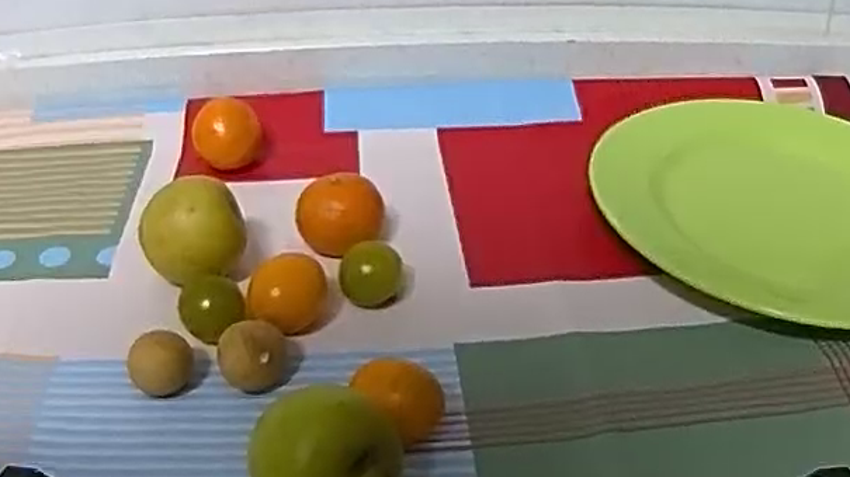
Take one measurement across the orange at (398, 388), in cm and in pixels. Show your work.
Actual size ≈ 3.4 cm
Endpoints: (372, 359), (436, 428)
Size in pixels = √((436 − 372)² + (428 − 359)²) = 94 px
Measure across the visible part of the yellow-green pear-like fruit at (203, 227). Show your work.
Actual size ≈ 4.8 cm
Endpoints: (139, 243), (242, 218)
Size in pixels = √((242 − 139)² + (243 − 218)²) = 106 px
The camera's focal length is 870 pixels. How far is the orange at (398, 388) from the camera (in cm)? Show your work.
Distance = focal length × actual size ÷ size in pixels = 870 × 3.4 ÷ 94 = 31.5 cm
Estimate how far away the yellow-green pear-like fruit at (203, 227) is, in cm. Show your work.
Distance = focal length × actual size ÷ size in pixels = 870 × 4.8 ÷ 106 = 39.4 cm
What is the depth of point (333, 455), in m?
0.256
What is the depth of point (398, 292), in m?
0.390
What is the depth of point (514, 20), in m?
0.542
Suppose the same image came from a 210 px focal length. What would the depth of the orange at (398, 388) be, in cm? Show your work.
Distance = focal length × actual size ÷ size in pixels = 210 × 3.4 ÷ 94 = 7.6 cm
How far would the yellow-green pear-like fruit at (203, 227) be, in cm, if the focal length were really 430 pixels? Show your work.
Distance = focal length × actual size ÷ size in pixels = 430 × 4.8 ÷ 106 = 19.5 cm
